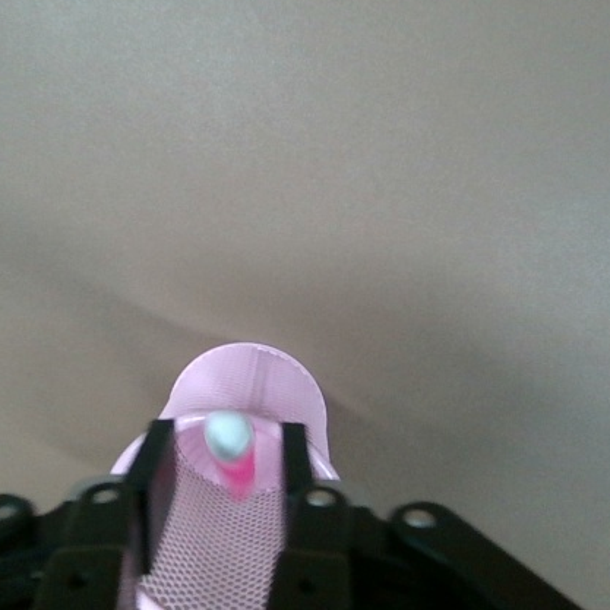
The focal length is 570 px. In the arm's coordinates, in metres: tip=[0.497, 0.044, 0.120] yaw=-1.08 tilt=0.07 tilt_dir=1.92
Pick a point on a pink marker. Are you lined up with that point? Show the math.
Pink marker: pixel (230, 430)
Going straight down, the gripper lands at: (238, 437)
Error right in the image ≈ -0.002 m
Error up in the image ≈ 0.002 m
Image right, in the arm's axes = (cos(yaw), sin(yaw)) = (cos(-1.08), sin(-1.08)) = (0.471, -0.882)
Image up, in the arm's axes = (-sin(yaw), cos(yaw)) = (0.882, 0.471)
Move = error right · image right + error up · image up = -0.002 · (0.471, -0.882) + 0.002 · (0.882, 0.471) = (0.001, 0.003) m
Goal = tip + move = (0.497, 0.044) + (0.001, 0.003) = (0.498, 0.047) m
Distance to move = √(0.001² + 0.003²) = 0.003 m
Lined up (within 0.02 m)? 0.003 < 0.02, so yes
